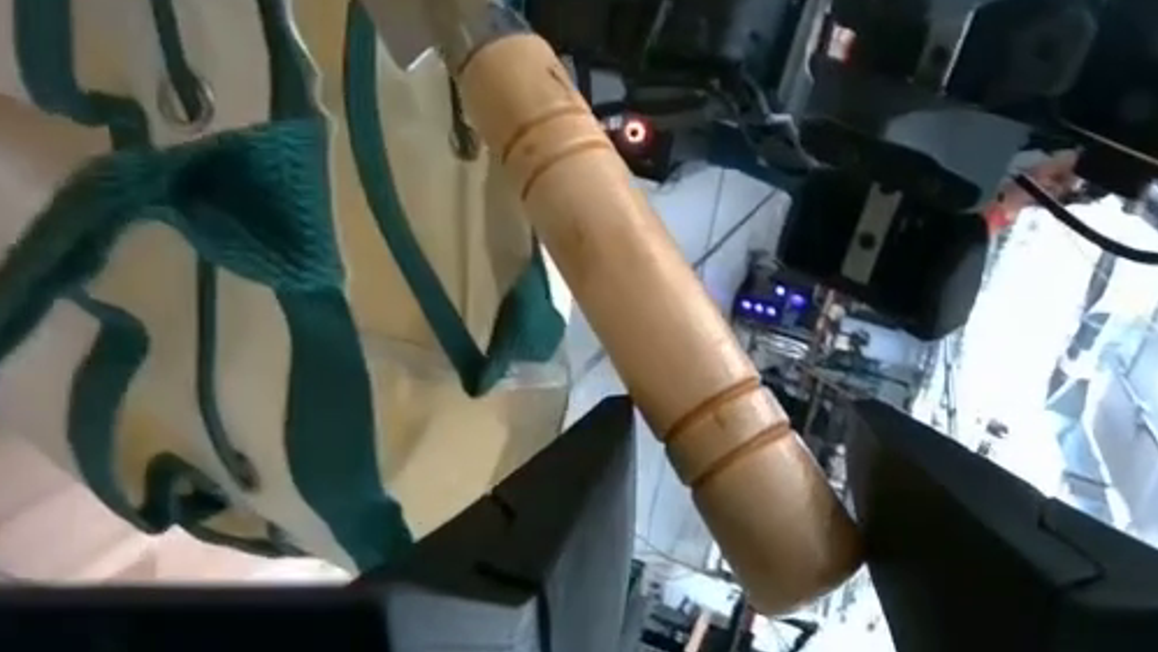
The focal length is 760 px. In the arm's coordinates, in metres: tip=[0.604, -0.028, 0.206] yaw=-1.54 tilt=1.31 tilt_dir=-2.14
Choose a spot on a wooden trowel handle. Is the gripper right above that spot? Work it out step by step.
Wooden trowel handle: at (637, 356)
Going straight down, the gripper lands at: (12, 214)
Gap right in the picture ≈ -0.001 m
Gap up in the picture ≈ 0.013 m (measured parallel to the ground, though from here the point appears below the landing spot)
Picture right, in the arm's axes = (cos(yaw), sin(yaw)) = (cos(-1.54), sin(-1.54)) = (0.031, -1.000)
Picture up, in the arm's axes = (-sin(yaw), cos(yaw)) = (1.000, 0.031)
Move = gap right × picture right + gap up × picture up = -0.001 × (0.031, -1.000) + 0.013 × (1.000, 0.031) = (0.013, 0.001) m
Goal = tip + move = (0.604, -0.028) + (0.013, 0.001) = (0.617, -0.027) m
Distance to move = √(0.013² + 0.001²) = 0.013 m
Lined up (within 0.02 m)? 0.013 < 0.02, so yes
